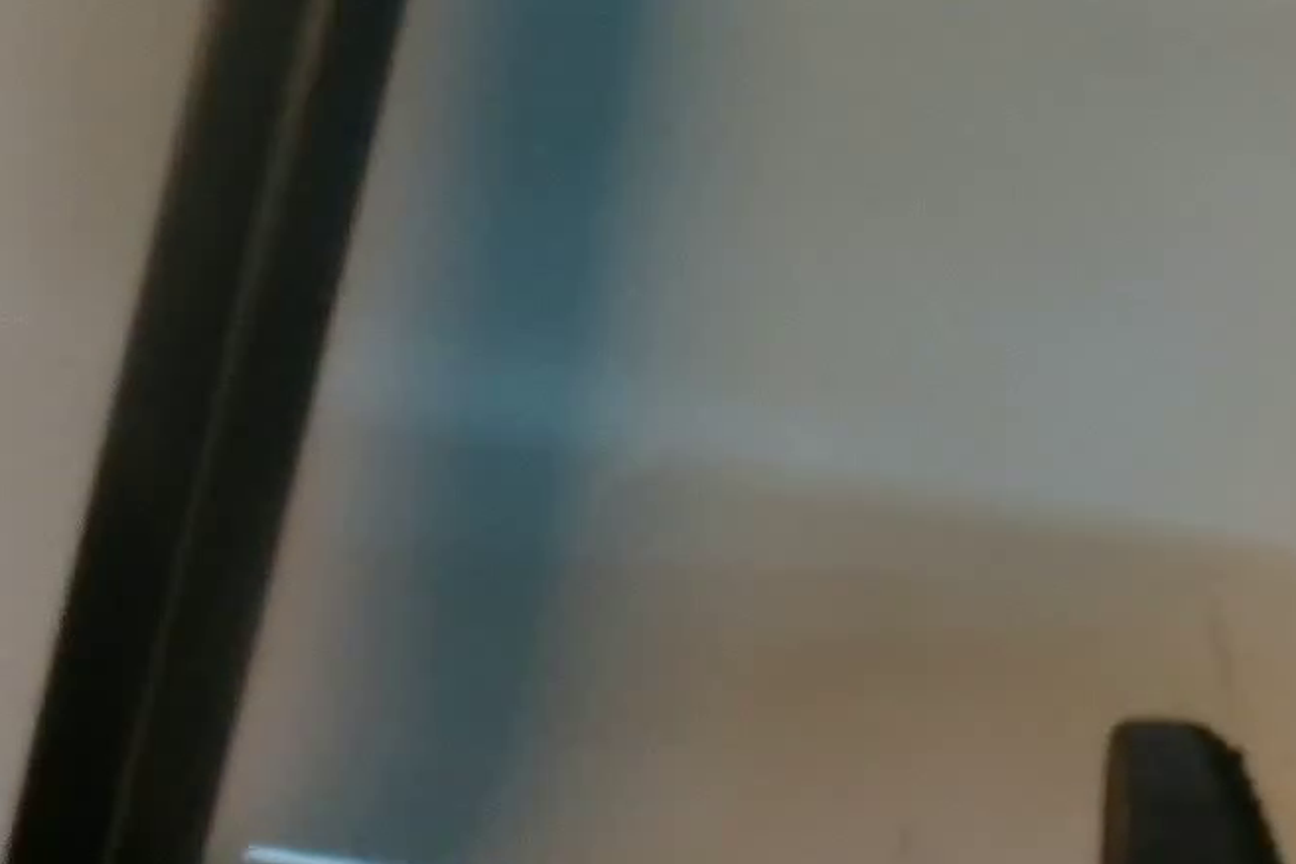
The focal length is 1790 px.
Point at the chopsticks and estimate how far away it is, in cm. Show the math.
Location: (208, 438)
Endpoints: (130, 337), (314, 380)
Size in pixels = √((314 − 130)² + (380 − 337)²) = 189 px
Actual size ≈ 1.4 cm
Distance from the camera = focal length × actual size ÷ size in pixels = 1790 × 1.4 ÷ 189 = 13.3 cm
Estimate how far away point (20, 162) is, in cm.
13.1
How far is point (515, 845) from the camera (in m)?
0.15
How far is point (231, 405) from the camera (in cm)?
13.8
